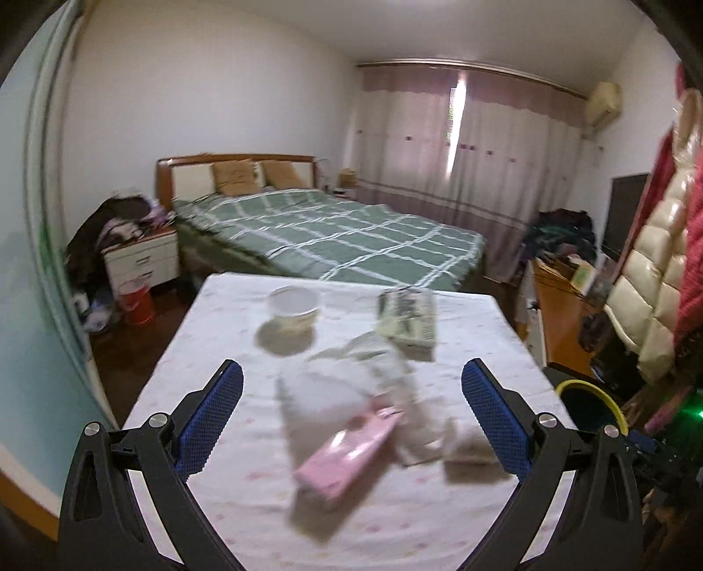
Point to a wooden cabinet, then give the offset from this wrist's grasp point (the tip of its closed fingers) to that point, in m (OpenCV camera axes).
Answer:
(558, 308), offset (1.093, 0.060, 0.963)

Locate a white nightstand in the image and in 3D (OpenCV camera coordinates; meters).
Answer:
(141, 259), at (-1.446, -0.210, 1.467)

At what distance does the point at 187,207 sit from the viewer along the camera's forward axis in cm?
180.8

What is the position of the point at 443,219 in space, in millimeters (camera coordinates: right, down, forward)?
(1145, -856, 3070)

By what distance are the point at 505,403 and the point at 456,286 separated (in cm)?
118.8

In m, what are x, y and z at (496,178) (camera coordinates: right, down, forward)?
(1.694, -1.276, 2.573)

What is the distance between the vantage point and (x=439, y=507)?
0.193m

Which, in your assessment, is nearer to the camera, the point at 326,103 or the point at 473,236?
the point at 473,236

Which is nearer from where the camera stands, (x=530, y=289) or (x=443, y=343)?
(x=443, y=343)

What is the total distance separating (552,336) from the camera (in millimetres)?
841

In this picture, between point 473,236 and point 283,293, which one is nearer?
point 283,293

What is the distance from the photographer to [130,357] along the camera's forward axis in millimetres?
1150

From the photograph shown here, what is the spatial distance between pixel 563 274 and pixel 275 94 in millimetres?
3188

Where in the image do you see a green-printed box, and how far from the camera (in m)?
[407,319], 0.439 m

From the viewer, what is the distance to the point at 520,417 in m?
0.066

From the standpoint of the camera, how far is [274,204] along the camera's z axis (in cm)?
218.9

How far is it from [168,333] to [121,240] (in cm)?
72.1

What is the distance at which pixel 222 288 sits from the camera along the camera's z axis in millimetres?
507

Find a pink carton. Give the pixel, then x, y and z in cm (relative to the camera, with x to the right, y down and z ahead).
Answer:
(347, 453), at (-0.1, 14.3, 20.6)

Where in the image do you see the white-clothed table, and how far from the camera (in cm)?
[229, 444], 23.6 cm

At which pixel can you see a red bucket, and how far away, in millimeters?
(136,301), 1344 millimeters

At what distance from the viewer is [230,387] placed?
95 mm

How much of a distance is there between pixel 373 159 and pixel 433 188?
0.903 meters
